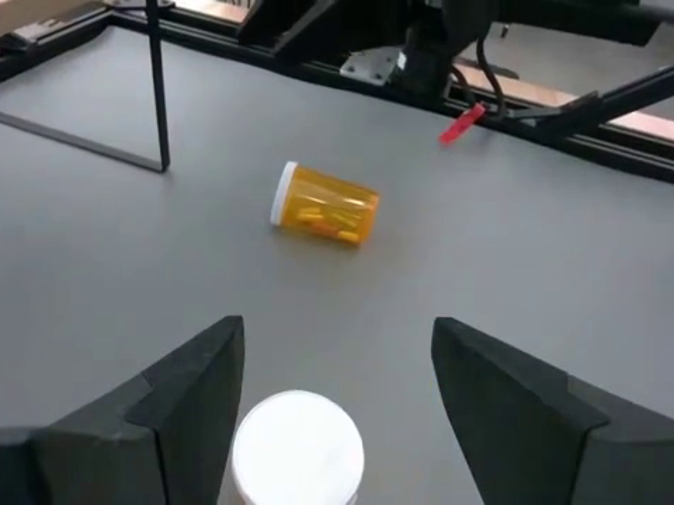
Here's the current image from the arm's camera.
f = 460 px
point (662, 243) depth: 39.6 cm.
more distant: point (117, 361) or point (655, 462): Point (117, 361).
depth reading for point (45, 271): 26.1 cm.
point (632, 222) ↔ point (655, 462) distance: 42.4 cm.
